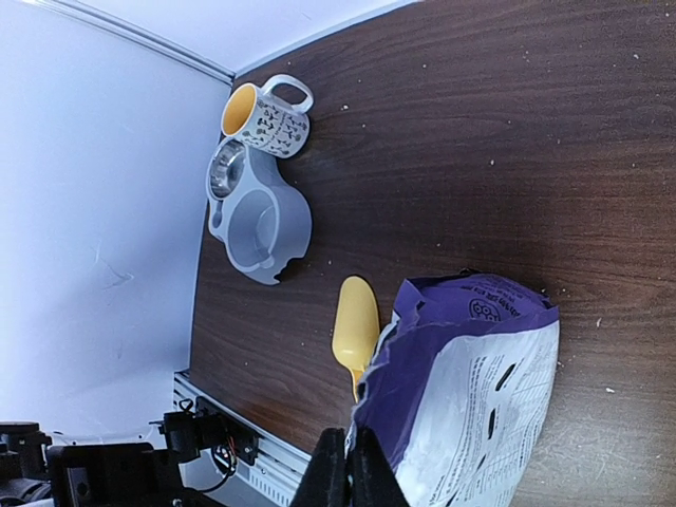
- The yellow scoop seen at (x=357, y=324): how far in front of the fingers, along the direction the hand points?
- 29.2 cm
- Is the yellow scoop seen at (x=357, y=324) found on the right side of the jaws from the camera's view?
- Yes
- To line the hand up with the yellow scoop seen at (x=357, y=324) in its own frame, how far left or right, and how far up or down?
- 1.4 cm right / 16.4 cm down
